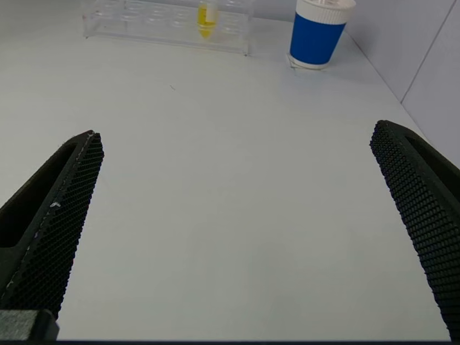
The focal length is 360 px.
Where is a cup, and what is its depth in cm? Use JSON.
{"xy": [322, 18], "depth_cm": 45.5}
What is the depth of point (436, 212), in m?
0.088
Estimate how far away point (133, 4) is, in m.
0.621
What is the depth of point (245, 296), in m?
0.228
